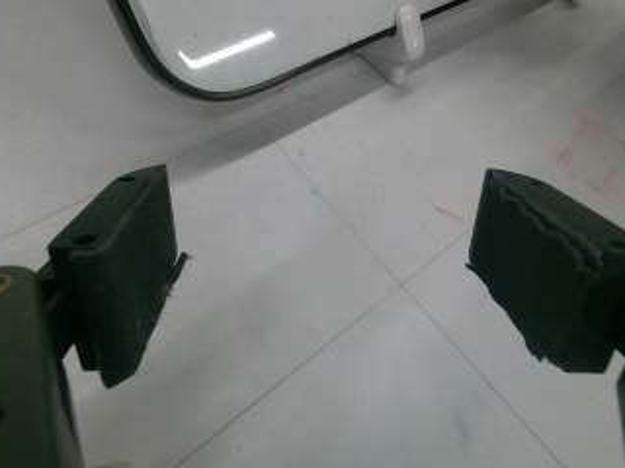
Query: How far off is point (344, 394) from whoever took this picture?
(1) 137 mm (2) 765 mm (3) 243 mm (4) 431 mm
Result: (1) 137 mm
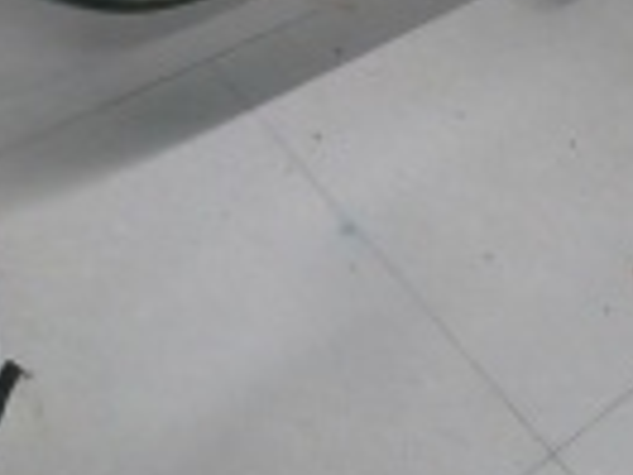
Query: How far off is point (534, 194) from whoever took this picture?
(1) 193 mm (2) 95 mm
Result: (1) 193 mm
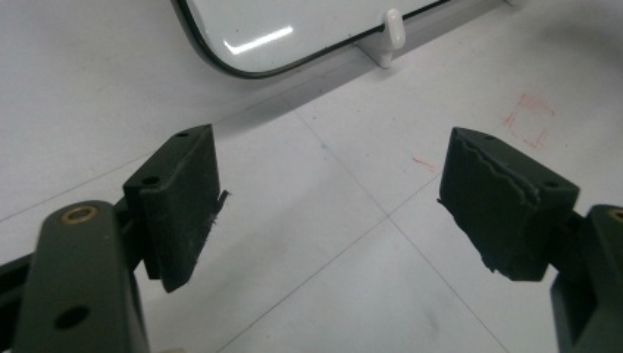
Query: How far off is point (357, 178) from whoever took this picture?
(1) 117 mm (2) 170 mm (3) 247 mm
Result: (2) 170 mm
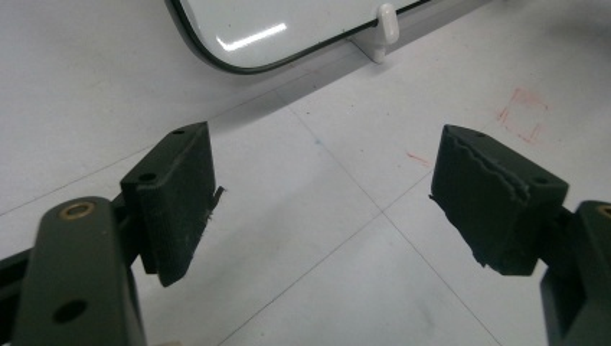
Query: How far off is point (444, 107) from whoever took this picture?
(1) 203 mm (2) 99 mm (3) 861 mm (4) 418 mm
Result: (1) 203 mm
